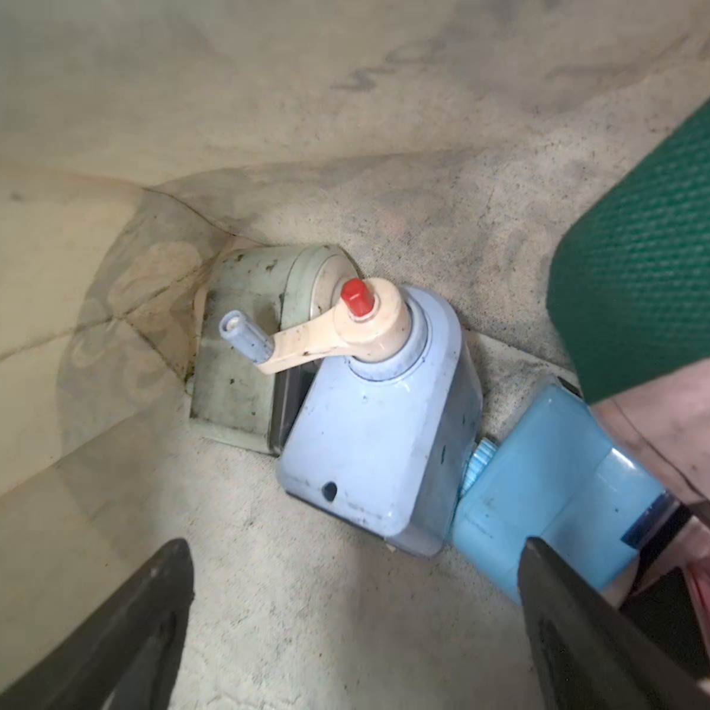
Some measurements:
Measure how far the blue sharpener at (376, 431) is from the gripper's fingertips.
4.1 centimetres.
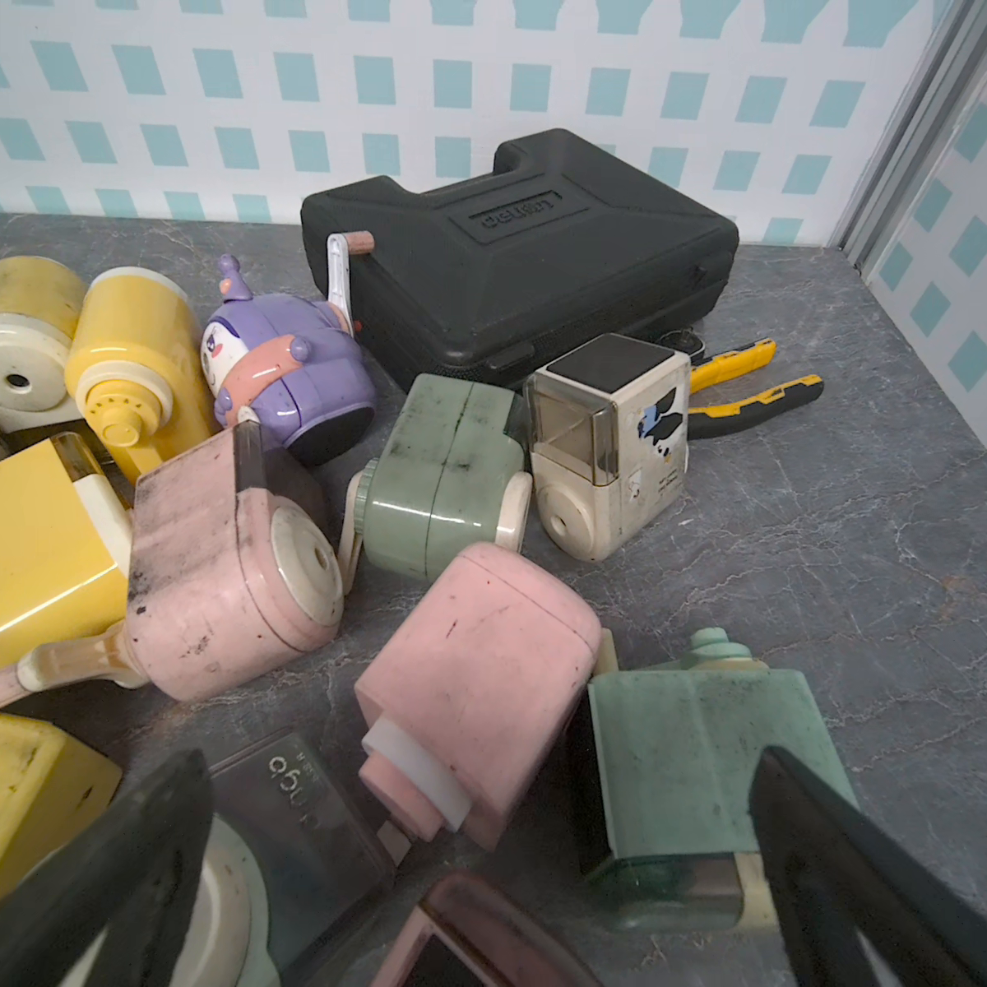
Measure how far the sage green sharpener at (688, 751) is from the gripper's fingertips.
10.0 centimetres.
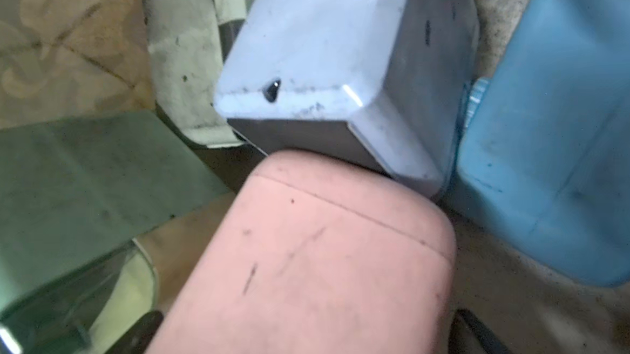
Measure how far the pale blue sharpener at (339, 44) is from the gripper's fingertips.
7.1 centimetres.
